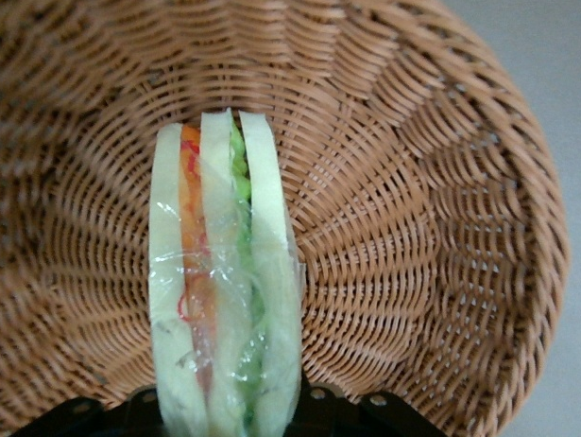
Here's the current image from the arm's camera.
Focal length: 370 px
Let me know the depth of the surface at 487,146.
=> 15.4 cm
So how far away from us is the sandwich @ 224,274 in this picture?
=> 11.3 cm
Is it the case that the surface at 120,344 is closer to the camera than the surface at 335,415? True or false?
=> false
how much further is the surface at 124,69 than the surface at 264,173 from the cam
=> 2.9 cm
